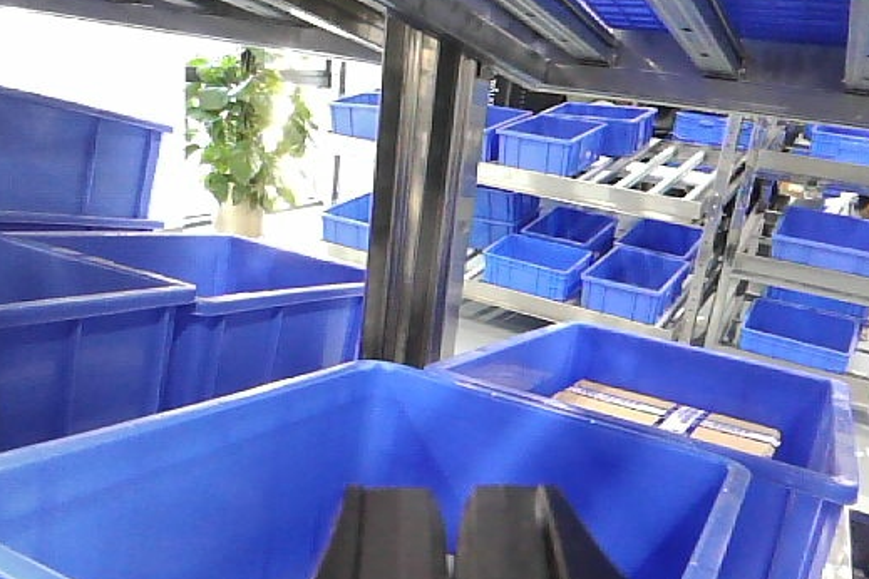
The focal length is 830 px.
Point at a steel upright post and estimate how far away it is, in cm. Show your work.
Position in the image: (419, 183)
Edge pixels: (374, 190), (471, 197)
Span in the image = sqrt((471 - 374)^2 + (197 - 190)^2) = 97 px
Physical span ≈ 11.9 cm
Depth = focal length * physical span / span in the image = 830 * 11.9 / 97 = 101.8 cm
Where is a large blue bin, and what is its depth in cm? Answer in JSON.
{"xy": [118, 519], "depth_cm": 45.0}
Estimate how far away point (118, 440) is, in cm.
43.6
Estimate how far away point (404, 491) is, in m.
0.11
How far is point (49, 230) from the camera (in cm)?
117.3
